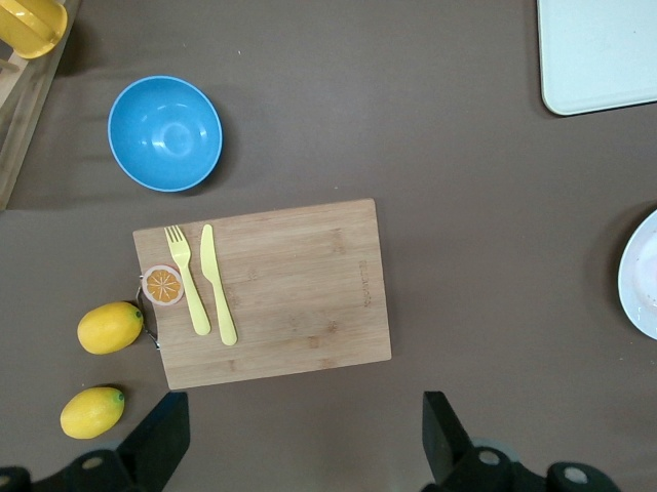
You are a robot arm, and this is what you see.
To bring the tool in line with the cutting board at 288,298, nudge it left.
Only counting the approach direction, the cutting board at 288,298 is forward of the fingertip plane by 394 millimetres.
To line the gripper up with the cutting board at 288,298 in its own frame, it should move 50 millimetres left and 40 millimetres down.
